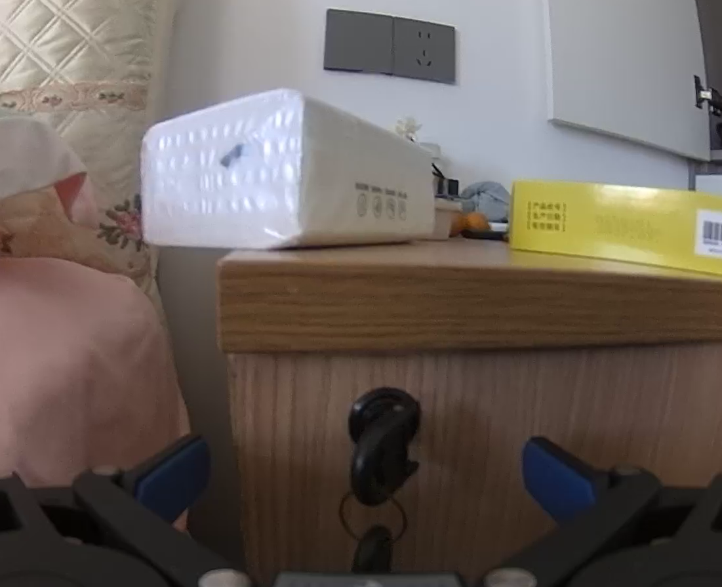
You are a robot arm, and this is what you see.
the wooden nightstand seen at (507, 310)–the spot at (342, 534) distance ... 94 mm
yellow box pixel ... (650, 232)
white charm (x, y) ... can't see any white charm
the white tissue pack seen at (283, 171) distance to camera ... 165 mm
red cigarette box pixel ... not found
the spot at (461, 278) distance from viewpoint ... 138 mm
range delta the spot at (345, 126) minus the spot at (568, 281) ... 38 mm
